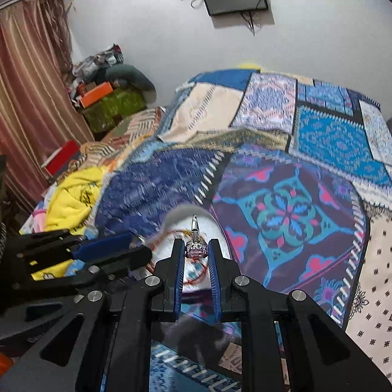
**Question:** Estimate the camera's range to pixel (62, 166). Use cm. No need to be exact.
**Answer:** 97 centimetres

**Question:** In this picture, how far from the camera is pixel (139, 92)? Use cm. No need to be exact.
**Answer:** 151 centimetres

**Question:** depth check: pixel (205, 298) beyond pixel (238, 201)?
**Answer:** no

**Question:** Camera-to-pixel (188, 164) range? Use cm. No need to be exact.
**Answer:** 27 centimetres

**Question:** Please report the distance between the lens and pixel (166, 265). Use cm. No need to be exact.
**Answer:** 9 centimetres

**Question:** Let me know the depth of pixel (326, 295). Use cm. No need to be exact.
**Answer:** 13 centimetres

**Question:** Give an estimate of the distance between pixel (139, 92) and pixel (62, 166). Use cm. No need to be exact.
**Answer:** 101 centimetres

